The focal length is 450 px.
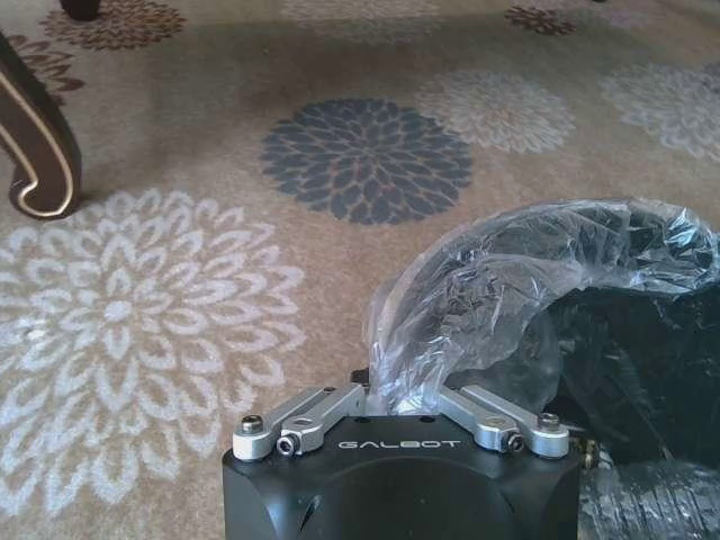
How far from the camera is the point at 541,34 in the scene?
1.228 meters

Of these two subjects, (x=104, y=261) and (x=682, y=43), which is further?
(x=682, y=43)

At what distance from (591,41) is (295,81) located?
868 millimetres

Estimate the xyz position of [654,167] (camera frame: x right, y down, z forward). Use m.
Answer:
(0.563, -0.210, 0.850)

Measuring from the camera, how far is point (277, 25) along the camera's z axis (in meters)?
1.115

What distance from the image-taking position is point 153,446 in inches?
17.41

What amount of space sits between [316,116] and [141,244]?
42.3cm

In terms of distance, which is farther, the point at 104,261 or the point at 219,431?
the point at 104,261

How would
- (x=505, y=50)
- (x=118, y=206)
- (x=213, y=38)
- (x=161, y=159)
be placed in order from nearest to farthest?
(x=118, y=206) → (x=161, y=159) → (x=213, y=38) → (x=505, y=50)

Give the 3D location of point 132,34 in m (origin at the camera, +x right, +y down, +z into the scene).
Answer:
(-0.530, -0.558, 1.015)

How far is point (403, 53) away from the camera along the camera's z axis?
1073mm

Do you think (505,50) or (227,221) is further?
(505,50)

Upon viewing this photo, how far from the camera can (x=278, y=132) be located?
2.667 ft

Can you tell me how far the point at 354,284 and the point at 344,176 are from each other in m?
0.233

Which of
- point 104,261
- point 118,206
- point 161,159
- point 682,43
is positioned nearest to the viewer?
point 104,261

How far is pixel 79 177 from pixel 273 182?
0.893 ft

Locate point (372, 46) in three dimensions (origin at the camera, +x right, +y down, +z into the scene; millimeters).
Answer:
(27, -561, 1082)

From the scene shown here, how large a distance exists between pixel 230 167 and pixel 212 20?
1.986ft

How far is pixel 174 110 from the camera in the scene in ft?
2.717

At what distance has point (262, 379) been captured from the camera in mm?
500

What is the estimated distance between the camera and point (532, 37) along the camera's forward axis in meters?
1.210

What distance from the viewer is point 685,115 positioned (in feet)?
3.269

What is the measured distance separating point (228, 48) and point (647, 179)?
922mm
